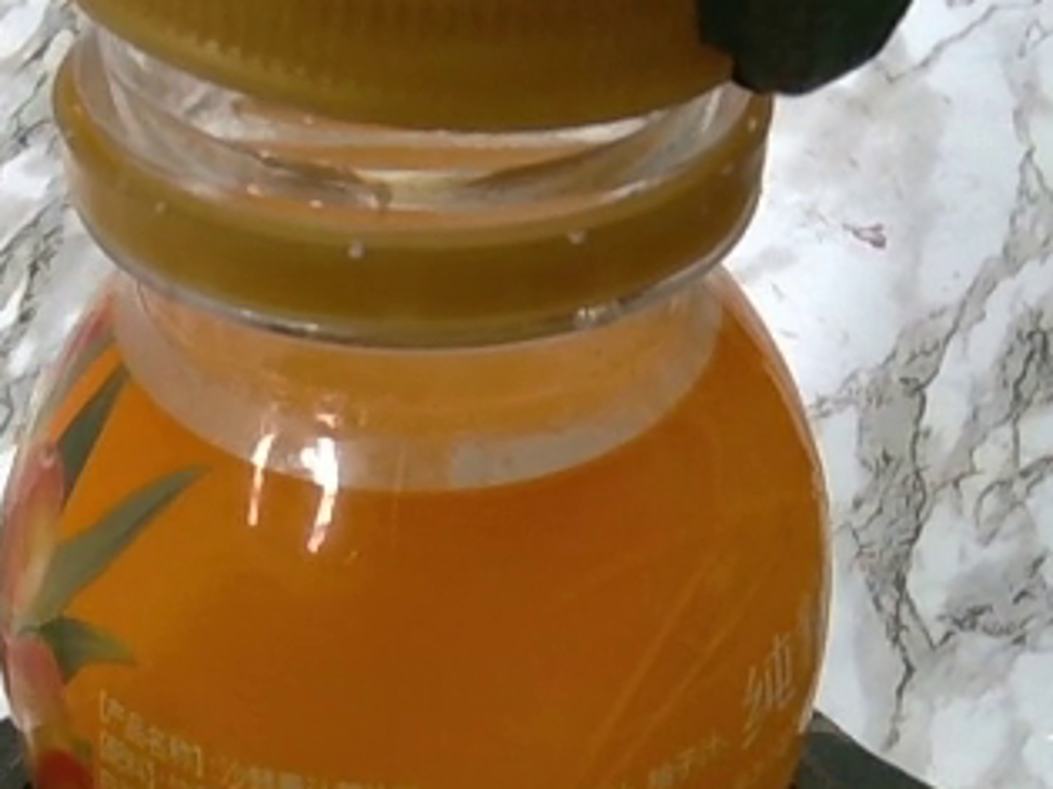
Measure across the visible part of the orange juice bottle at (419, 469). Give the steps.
Actual span: about 5.3 cm
Opposite edges: (15, 469), (817, 469)
Span in the image = 817 - 15 = 802 px
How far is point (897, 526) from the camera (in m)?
0.287
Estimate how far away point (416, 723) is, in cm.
7.3
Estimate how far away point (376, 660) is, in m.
0.072
